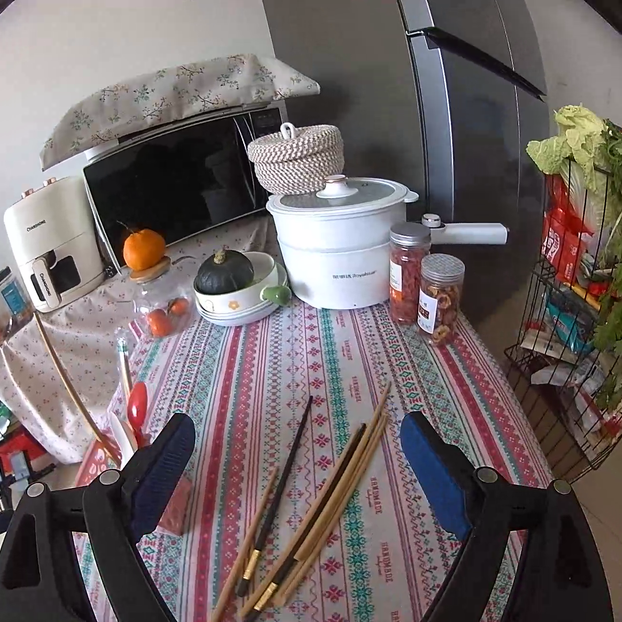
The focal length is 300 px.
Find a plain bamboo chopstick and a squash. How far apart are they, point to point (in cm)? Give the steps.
Plain bamboo chopstick: pixel (245, 545), depth: about 22.4 cm
Squash: pixel (224, 273), depth: about 45.6 cm
Offset across the image: about 30.6 cm
Depth offset = 45.6 - 22.4 = 23.2 cm
Total distance = sqrt(offset across the image^2 + depth offset^2) = sqrt(30.6^2 + 23.2^2) = 38.4 cm
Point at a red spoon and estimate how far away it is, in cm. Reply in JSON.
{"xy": [138, 396], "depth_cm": 20.2}
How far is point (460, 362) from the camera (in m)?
0.355
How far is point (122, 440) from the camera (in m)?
0.204
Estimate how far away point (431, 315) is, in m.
0.357
